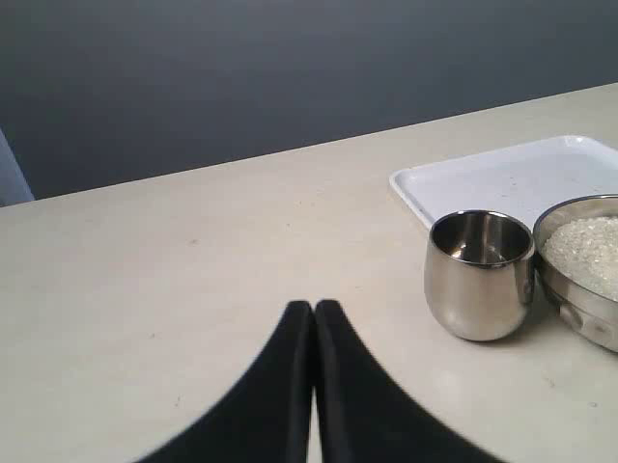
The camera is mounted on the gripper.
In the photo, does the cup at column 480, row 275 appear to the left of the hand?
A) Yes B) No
B
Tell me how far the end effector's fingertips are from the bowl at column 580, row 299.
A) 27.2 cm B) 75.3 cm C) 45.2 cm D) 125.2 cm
A
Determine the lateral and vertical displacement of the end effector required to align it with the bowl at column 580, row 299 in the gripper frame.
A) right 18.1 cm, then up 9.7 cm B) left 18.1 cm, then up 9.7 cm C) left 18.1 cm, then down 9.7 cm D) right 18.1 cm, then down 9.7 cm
D
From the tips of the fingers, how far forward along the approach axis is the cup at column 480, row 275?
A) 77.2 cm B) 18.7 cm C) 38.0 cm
B
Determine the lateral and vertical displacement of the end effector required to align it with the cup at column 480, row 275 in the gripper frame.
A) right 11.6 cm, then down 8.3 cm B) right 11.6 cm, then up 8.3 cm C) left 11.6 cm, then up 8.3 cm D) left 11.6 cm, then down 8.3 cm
A
